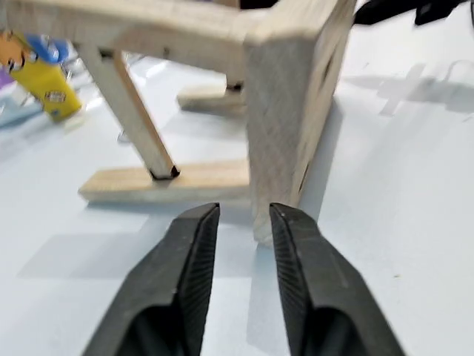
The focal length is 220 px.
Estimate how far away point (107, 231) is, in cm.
21.8
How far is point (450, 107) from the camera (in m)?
0.235
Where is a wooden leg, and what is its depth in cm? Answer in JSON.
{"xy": [107, 70], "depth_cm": 14.5}
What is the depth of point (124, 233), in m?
0.210
